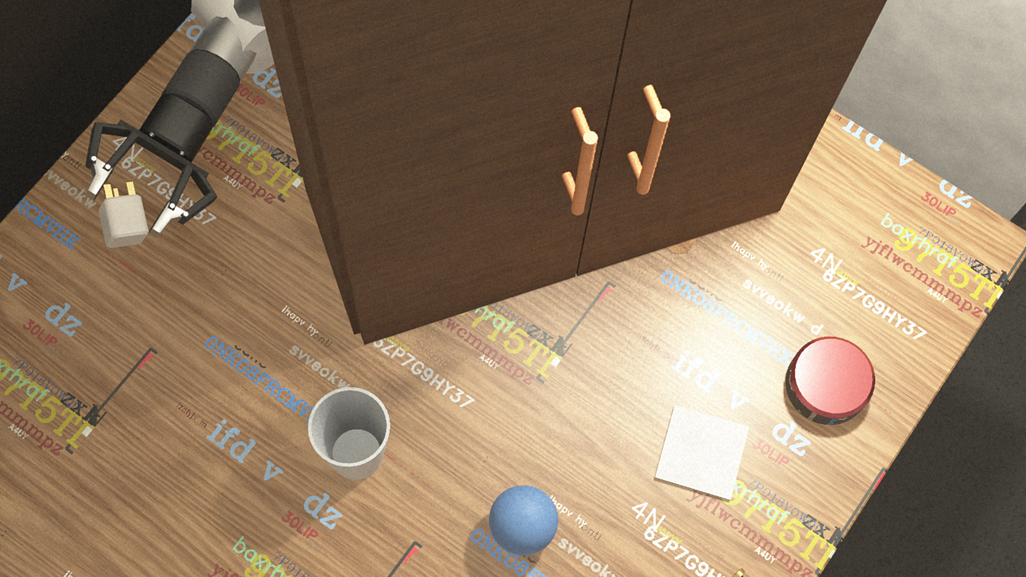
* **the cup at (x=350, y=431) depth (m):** 1.5
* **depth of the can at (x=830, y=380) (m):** 1.5
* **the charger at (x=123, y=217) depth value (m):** 1.5
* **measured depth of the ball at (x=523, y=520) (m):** 1.4
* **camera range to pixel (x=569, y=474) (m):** 1.5
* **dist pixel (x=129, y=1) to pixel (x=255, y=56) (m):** 0.2
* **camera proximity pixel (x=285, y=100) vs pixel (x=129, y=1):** pixel (x=285, y=100)
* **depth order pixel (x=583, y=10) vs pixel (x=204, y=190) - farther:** pixel (x=204, y=190)
